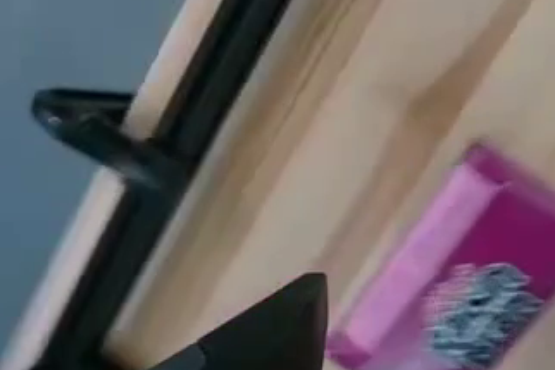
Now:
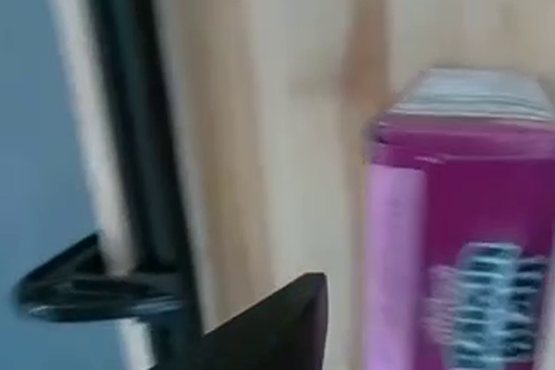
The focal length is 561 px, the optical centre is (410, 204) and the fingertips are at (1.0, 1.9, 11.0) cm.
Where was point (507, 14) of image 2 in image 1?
out of view
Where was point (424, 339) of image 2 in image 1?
[416, 313]
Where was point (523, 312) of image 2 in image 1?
[501, 331]
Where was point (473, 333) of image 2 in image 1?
[456, 327]
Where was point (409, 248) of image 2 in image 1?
[450, 239]
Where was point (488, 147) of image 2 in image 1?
[549, 202]
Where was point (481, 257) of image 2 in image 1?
[497, 276]
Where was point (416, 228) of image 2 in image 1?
[466, 228]
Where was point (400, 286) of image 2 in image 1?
[427, 263]
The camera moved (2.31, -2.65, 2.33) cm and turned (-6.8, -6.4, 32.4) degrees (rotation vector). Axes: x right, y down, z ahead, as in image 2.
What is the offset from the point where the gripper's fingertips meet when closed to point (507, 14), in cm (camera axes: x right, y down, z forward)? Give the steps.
Match in image 1: out of view, so can't triangulate
Estimated depth ≈ 21.3 cm
Right of the camera = (x - centre x) × depth / focal length = (507 - 410) × 21.3 / 561 = 3.7 cm
Down from the camera = (y - centre y) × depth / focal length = (14 - 204) × 21.3 / 561 = -7.2 cm
Offset = (right, down, depth) - fingertips = (3.7, -7.2, 21.3) - (1.0, 1.9, 11.0) = (2.7, -9.1, 10.3) cm
Would the fingertips close on that exact spot? no
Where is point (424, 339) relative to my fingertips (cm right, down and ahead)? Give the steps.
Match in image 1: (416, 313)
Lens distortion: small
Corrected for the turn = (416, 313) rotated by (6.8, 6.4, -32.4) degrees = (515, 212)
Disparity in y = 212 - 339 = -127 px
Pixels from centre = 212 - 204 = 8 px
Depth = (focal length × move down - pixels from centre × move ahead) / disparity = (561 × (-2.65) - 8 × 2.33) / (-127) = (-1486.65 - 18.64) / (-127) = -1505.29 / (-127) = 11.9 cm
Right of the camera = (x - centre x) × depth / focal length = (424 - 410) × 11.9 / 561 = 0.3 cm
Down from the camera = (y - centre y) × depth / focal length = (339 - 204) × 11.9 / 561 = 2.9 cm
Offset = (right, down, depth) - fingertips = (0.3, 2.9, 11.9) - (1.0, 1.9, 11.0) = (-0.7, 1.0, 0.9) cm
Would the fingertips close on that exact spot? maybe
